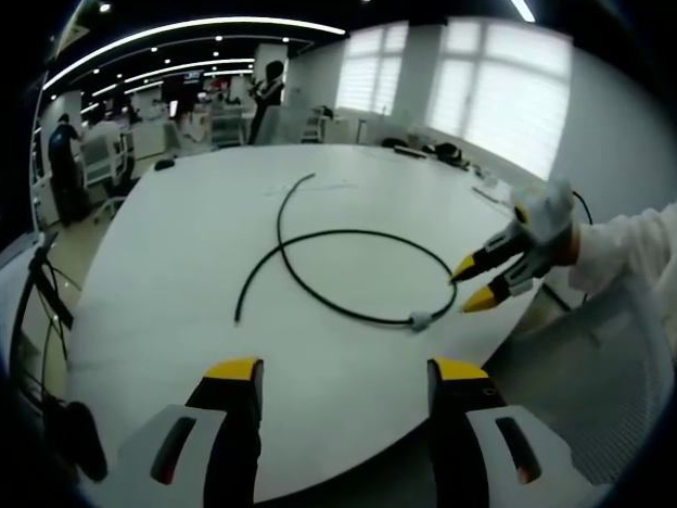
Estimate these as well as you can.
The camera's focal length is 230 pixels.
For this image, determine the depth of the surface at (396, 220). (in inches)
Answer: 21.0 inches.
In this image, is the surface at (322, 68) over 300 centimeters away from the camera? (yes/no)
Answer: yes
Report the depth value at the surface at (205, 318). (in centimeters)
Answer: I'd say 25.1 centimeters.
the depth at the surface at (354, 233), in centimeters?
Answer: It's 45.8 centimeters away.
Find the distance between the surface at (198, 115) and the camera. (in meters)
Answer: About 1.556 meters.
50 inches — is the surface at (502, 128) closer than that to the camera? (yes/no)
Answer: no
